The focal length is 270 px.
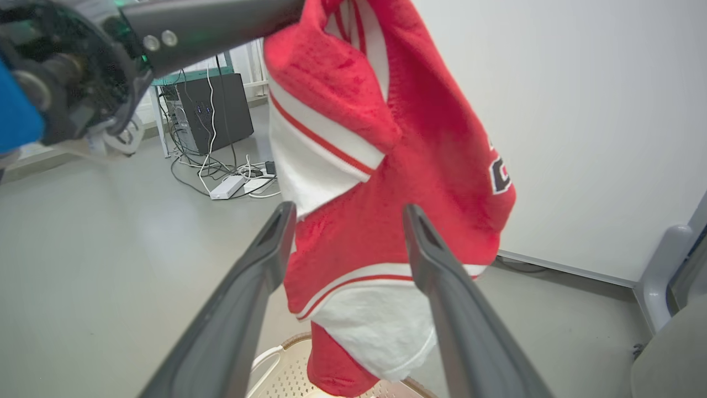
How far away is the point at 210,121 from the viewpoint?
1833mm

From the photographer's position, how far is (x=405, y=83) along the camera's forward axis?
0.429 ft

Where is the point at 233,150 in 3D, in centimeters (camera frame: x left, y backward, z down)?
(83.0, -191.9, -33.9)

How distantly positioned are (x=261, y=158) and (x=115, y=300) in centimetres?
114.4

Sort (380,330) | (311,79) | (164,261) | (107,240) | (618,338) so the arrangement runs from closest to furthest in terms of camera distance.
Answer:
(311,79)
(380,330)
(618,338)
(164,261)
(107,240)

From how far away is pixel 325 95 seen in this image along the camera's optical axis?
0.334 ft

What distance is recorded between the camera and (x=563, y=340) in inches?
22.36

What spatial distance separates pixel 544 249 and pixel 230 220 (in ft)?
3.495

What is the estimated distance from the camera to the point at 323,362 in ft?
0.736

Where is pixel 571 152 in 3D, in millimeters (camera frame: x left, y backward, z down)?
(-457, -540, -94)

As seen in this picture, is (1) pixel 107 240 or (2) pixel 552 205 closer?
(2) pixel 552 205

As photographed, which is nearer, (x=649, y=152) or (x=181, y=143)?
(x=649, y=152)

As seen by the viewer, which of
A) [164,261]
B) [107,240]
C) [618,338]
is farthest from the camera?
[107,240]

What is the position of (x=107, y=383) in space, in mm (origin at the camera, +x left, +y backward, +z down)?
(529, -556, 404)

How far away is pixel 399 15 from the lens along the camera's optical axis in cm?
11.1

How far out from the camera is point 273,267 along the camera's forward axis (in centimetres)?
7.8

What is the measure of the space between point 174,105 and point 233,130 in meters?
0.439

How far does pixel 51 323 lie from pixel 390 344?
40.87 inches

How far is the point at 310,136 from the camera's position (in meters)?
0.112

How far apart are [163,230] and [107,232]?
0.867 ft

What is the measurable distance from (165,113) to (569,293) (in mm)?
2271

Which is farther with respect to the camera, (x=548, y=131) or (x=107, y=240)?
(x=107, y=240)

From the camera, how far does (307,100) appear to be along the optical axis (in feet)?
0.337
